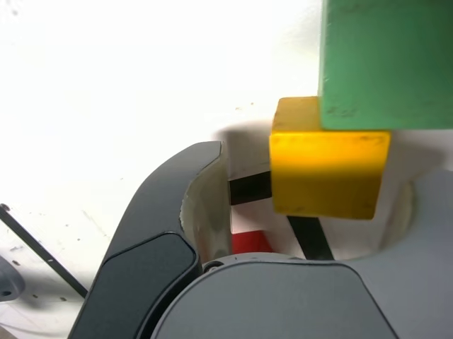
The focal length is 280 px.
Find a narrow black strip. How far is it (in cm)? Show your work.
Location: (307, 229)
Edges: (298, 242), (323, 232)
Size in pixels = sqrt((323 - 298)^2 + (242 - 232)^2) = 27 px
Real size ≈ 1.8 cm
Distance from the camera = focal length * real size / size in pixels = 280 * 1.8 / 27 = 18.7 cm
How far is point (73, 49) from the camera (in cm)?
14.7
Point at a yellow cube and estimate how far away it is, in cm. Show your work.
Location: (326, 172)
Edges: (270, 154), (386, 160)
Size in pixels = sqrt((386 - 270)^2 + (160 - 154)^2) = 116 px
Real size ≈ 4.0 cm
Distance from the camera = focal length * real size / size in pixels = 280 * 4.0 / 116 = 9.7 cm
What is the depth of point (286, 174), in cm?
10.8
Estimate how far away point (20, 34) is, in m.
0.15
